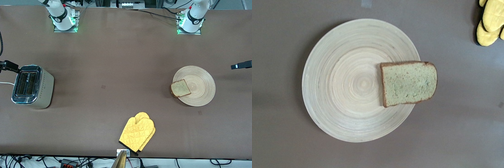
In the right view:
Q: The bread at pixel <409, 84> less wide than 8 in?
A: yes
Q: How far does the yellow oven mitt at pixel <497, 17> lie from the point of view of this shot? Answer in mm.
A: 496 mm
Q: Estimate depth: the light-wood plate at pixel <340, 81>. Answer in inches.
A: 16.7 in
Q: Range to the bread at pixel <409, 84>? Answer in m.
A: 0.450 m
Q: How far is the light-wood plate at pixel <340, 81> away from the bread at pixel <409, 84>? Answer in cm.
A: 17.1 cm
